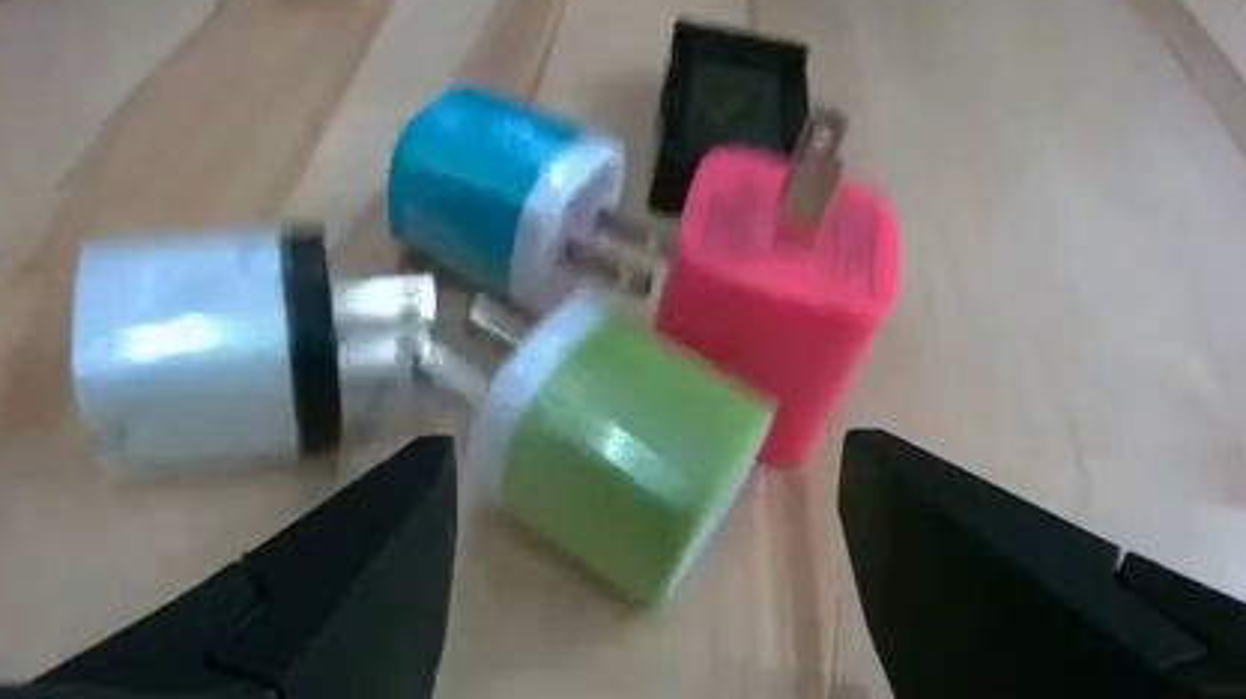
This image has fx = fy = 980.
Question: the depth at the green plug-like block in cm? Tell me briefly.
Answer: 13.1cm, roughly.

Question: Compared to 4.9cm, is the green plug-like block wider?
Answer: No

